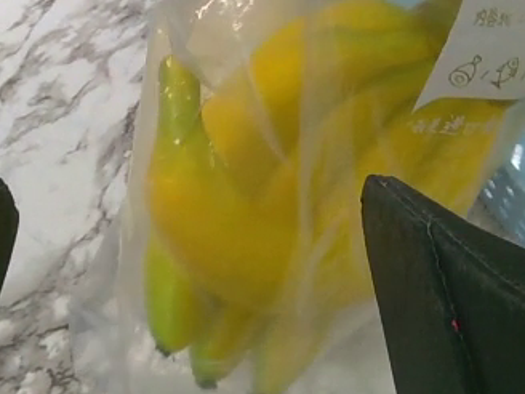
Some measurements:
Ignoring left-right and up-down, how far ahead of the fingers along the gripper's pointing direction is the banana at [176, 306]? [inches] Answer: 0.3
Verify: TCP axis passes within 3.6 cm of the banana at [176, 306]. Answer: No.
